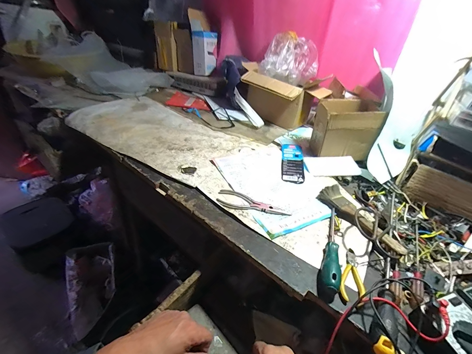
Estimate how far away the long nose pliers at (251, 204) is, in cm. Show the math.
Edge pixels: (218, 192), (291, 215)
Actual size across the view ≈ 16.3 cm
Size in pixels = √((291 − 218)² + (215 − 192)²) = 77 px
Focal length ≈ 230 px
Distance = focal length × actual size ÷ size in pixels = 230 × 16.3 ÷ 77 = 48.7 cm
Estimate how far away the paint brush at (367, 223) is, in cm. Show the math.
Edge pixels: (324, 188), (403, 255)
Actual size across the view ≈ 21.1 cm
Size in pixels = √((403 − 324)² + (255 − 188)²) = 104 px
Distance = focal length × actual size ÷ size in pixels = 230 × 21.1 ÷ 104 = 46.7 cm
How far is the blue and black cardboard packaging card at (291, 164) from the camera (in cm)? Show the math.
Edge pixels: (293, 144), (293, 183)
Actual size across the view ≈ 10.7 cm
Size in pixels = 183 − 144 = 39 px
Distance = focal length × actual size ÷ size in pixels = 230 × 10.7 ÷ 39 = 63.1 cm
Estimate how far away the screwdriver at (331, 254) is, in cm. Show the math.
Edge pixels: (331, 209), (331, 303)
Actual size across the view ≈ 16.9 cm
Size in pixels = 303 − 209 = 94 px
Distance = focal length × actual size ÷ size in pixels = 230 × 16.9 ÷ 94 = 41.4 cm
